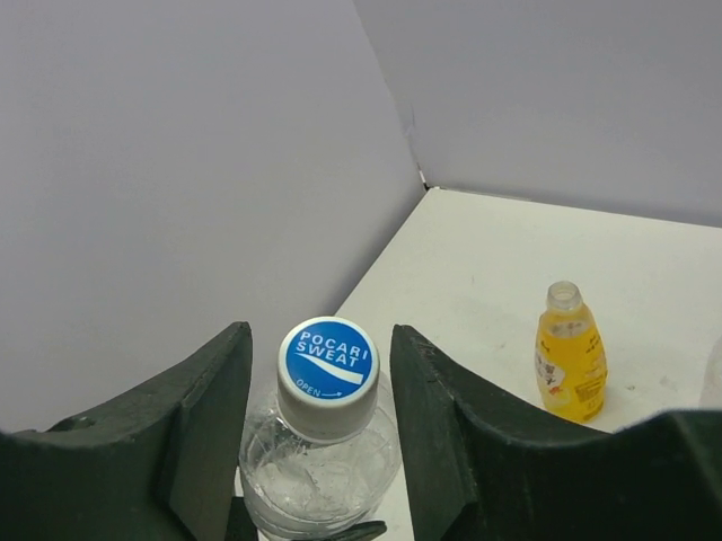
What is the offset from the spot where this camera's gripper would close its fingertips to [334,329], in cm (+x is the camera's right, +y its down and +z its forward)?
(0.5, -0.1, -0.6)

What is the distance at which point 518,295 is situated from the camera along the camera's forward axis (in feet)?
2.451

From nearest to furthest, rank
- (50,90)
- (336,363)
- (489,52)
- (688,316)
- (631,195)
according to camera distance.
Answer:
(336,363) → (50,90) → (688,316) → (489,52) → (631,195)

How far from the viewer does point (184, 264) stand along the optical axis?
0.622 meters

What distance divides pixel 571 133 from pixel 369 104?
1.040ft

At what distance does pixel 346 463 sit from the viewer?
21.2 centimetres

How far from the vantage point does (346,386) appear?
13.6 cm

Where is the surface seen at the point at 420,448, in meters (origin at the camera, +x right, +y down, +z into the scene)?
(0.012, 0.037, 0.102)

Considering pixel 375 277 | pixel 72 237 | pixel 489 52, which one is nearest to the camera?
pixel 72 237

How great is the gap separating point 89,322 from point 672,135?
2.484 feet

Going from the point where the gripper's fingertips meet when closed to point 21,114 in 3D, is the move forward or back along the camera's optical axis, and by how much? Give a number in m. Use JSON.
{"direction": "forward", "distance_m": 0.301}

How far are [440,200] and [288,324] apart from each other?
1.280 feet

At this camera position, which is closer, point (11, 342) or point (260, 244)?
point (11, 342)

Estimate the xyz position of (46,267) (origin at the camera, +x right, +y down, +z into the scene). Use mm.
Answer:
(-334, -3, 497)

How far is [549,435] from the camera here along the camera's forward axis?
6.7 centimetres

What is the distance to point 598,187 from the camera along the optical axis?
775 millimetres

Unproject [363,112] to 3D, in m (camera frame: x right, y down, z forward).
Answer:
(0.004, -0.264, 0.816)

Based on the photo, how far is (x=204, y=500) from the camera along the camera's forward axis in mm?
91

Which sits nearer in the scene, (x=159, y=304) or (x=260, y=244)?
(x=159, y=304)

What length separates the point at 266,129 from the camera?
676 mm

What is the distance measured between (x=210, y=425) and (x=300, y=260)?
2.273 feet

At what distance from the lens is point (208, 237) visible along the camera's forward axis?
64.2cm

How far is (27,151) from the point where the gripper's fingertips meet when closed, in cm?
46.6

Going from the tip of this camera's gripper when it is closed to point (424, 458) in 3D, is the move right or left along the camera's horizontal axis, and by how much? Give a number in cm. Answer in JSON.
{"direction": "right", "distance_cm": 2.5}

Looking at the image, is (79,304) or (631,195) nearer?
(79,304)

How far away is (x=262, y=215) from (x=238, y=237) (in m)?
0.049

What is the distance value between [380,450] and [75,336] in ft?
1.508
